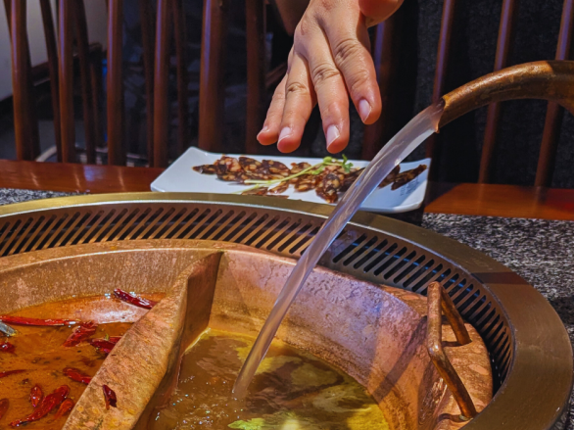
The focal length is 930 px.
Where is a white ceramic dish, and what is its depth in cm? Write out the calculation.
Position in the image: (213, 185)
Endpoints: (161, 173), (424, 193)
Apparent size = sqrt((424 - 161)**2 + (193 - 173)**2) = 264 px
True size ~ 24.0 cm
Depth = focal length * true size / apparent size = 930 * 24.0 / 264 = 84.5 cm
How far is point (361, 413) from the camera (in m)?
0.545
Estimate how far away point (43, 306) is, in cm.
65.2
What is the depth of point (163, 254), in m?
0.661
